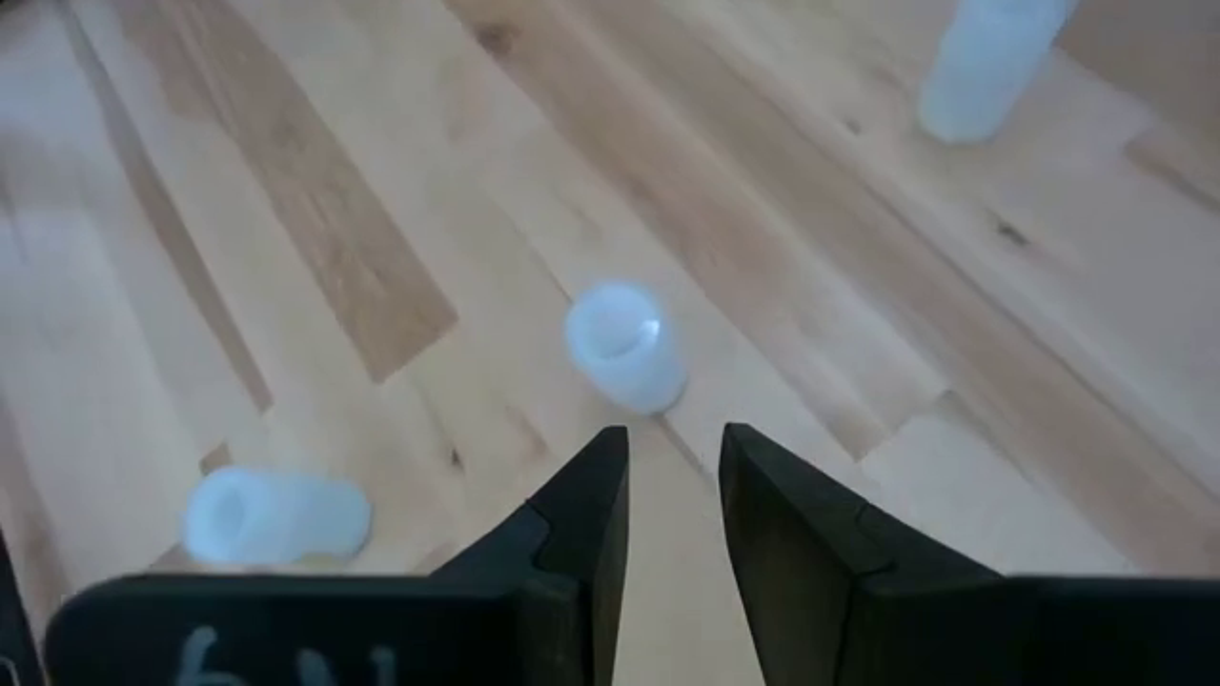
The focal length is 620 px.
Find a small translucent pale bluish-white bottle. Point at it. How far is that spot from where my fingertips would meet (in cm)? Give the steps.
Where the fingertips would meet: at (675, 451), depth ≈ 10.9 cm
Small translucent pale bluish-white bottle: at (269, 517), depth ≈ 20.2 cm
Forward = object depth − fingertip depth = 20.2 − 10.9 = 9.3 cm
Right of the fingertips ≈ -12.4 cm
Down from the fingertips ≈ 3.8 cm
Distance = √(forward² + right² + down²) = √(9.3² + (-12.4)² + 3.8²) = 16.0 cm
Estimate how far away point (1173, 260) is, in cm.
22.1
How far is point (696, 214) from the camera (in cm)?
26.6
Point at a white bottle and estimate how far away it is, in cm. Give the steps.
Location: (616, 326)
Edge pixels: (587, 375), (670, 322)
Apparent span = √((670 − 587)² + (375 − 322)²) = 98 px
Actual span ≈ 3.1 cm
Depth = focal length × actual span ÷ apparent span = 620 × 3.1 ÷ 98 = 19.6 cm
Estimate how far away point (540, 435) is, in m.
0.252
